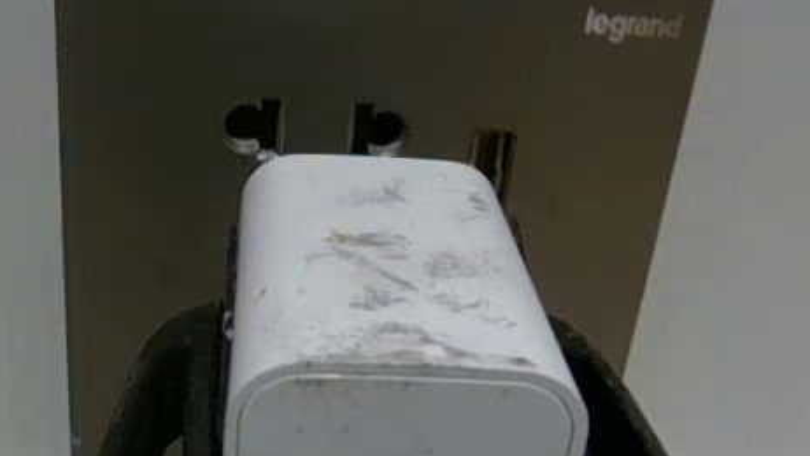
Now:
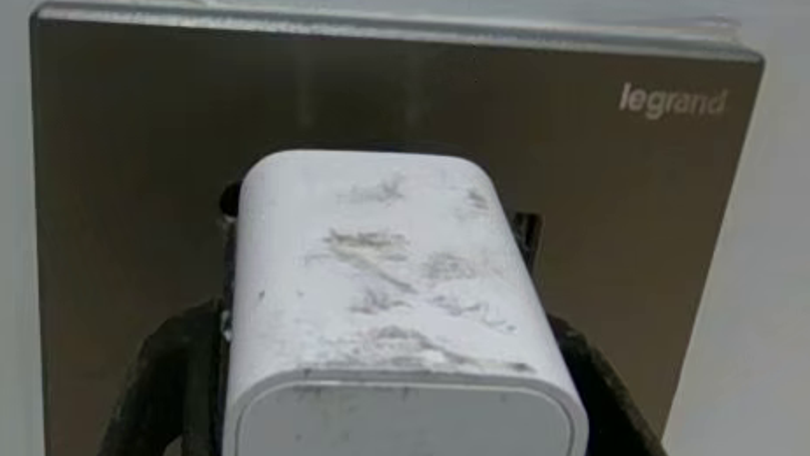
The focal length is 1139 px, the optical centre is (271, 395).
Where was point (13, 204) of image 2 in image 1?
[36, 131]
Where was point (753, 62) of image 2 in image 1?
out of view
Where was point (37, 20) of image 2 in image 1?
out of view
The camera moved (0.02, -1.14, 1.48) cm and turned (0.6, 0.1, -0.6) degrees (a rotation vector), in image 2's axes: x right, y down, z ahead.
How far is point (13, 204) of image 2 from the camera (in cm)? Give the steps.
Match in image 1: (36, 131)
Lens distortion: small
Corrected for the turn = (36, 131) rotated by (-0.6, -0.1, 0.6) degrees = (37, 141)
Parallax in y = 141 - 204 = -63 px
Pixels from centre = 141 - 395 = -254 px
Depth = (focal length * move down - pixels from centre * move ahead) / parallax = (1139 * (-1.14) - (-254) * 1.48) / (-63) = (-1298.46 - (-375.92)) / (-63) = -922.54 / (-63) = 14.6 cm
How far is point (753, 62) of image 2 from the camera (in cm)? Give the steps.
Match in image 1: out of view, so can't triangulate
Depth ~ 13.1 cm
